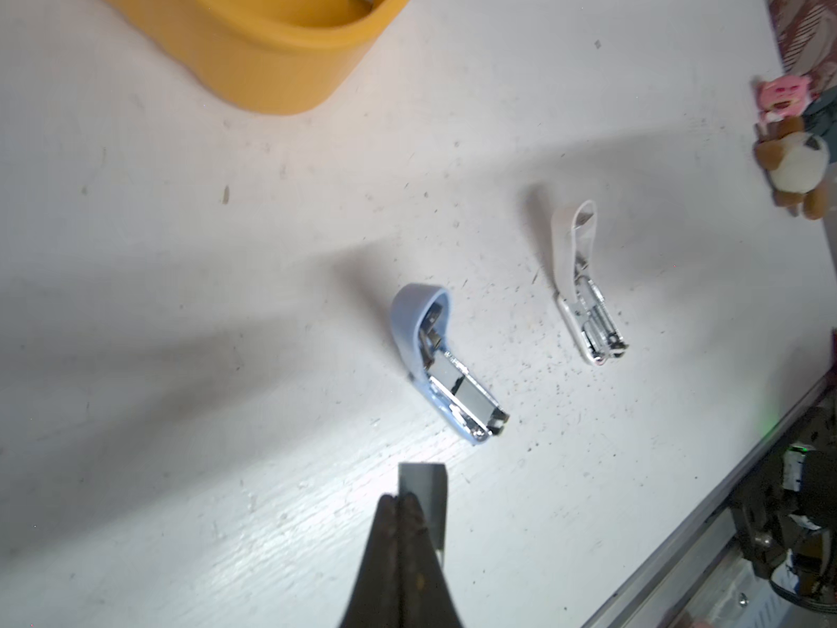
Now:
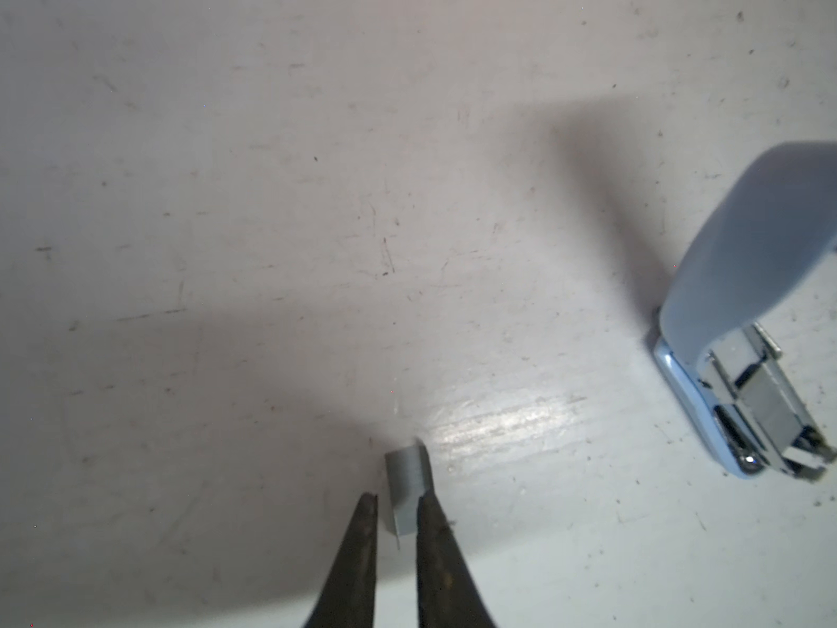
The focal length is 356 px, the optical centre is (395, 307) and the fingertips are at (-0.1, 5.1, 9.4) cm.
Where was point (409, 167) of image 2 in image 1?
[245, 301]
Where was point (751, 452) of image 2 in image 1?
[478, 428]
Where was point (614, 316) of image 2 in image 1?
[388, 365]
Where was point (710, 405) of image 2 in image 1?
[447, 406]
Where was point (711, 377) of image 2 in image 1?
[439, 390]
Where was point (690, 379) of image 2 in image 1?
[433, 393]
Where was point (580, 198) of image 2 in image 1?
[355, 302]
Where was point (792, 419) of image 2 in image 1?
[488, 403]
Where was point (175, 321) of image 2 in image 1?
[85, 431]
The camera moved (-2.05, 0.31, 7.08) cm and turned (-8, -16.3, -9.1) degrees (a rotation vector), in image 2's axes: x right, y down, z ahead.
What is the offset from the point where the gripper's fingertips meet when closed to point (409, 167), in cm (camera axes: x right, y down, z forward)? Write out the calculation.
Match in image 1: (245, 301)
Lens distortion: small, but non-square pixels can throw off triangulation
Depth ≈ 9.6 cm
Right of the camera ≈ 0.4 cm
Down from the camera ≈ -3.5 cm
From the fingertips = (right, down, depth) - fingertips = (0.4, -3.5, 9.6) - (-0.1, 5.1, 9.4) = (0.5, -8.6, 0.2) cm
Between the fingers? no
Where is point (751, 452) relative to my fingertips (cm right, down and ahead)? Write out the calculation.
Match in image 1: (478, 428)
Lens distortion: small
Without the rotation = (478, 428) rotated by (8, 16.3, 9.1) degrees = (570, 405)
Parallax in x = 570 - 751 = -181 px
Pixels from centre = 570 - 395 = 175 px
Depth = (focal length * move right - pixels from centre * move ahead) / parallax = (356 * (-2.05) - 175 * 7.08) / (-181) = (-729.8 - 1239) / (-181) = -1968.8 / (-181) = 10.9 cm
Right of the camera ≈ 10.9 cm
Down from the camera ≈ 4.2 cm
From the fingertips = (right, down, depth) - fingertips = (10.9, 4.2, 10.9) - (-0.1, 5.1, 9.4) = (11.0, -0.9, 1.5) cm
Between the fingers? no
